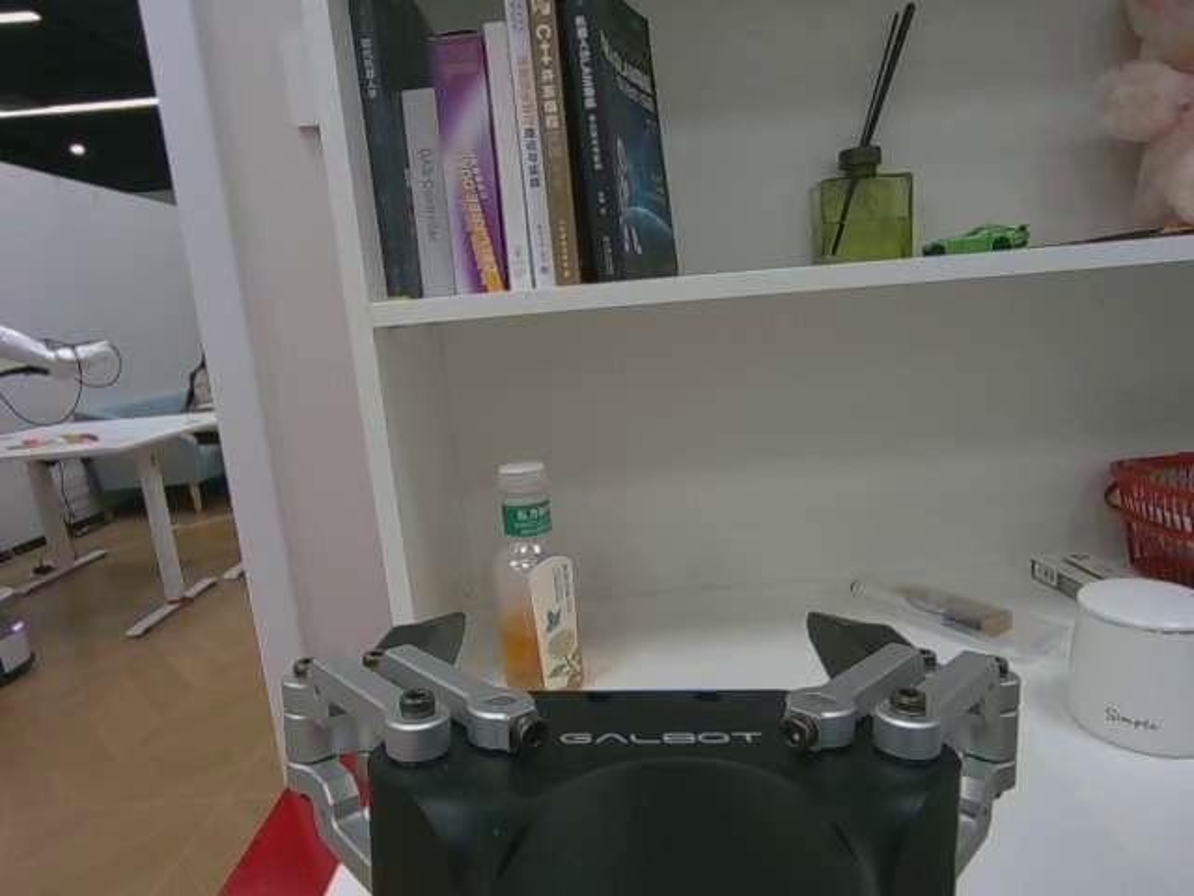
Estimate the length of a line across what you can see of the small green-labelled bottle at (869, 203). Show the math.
Physical size: about 9.8 cm
Endpoints: (812, 206), (912, 202)
Size in pixels = sqrt((912 - 812)^2 + (206 - 202)^2) = 100 px
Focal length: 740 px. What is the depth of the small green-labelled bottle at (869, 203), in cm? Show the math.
Distance from the camera = focal length * physical size / size in pixels = 740 * 9.8 / 100 = 72.5 cm
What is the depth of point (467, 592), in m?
0.82
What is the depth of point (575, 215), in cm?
58.2
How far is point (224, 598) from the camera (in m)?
3.19
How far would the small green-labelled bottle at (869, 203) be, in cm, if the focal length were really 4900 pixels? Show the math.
Distance from the camera = focal length * physical size / size in pixels = 4900 * 9.8 / 100 = 480.2 cm
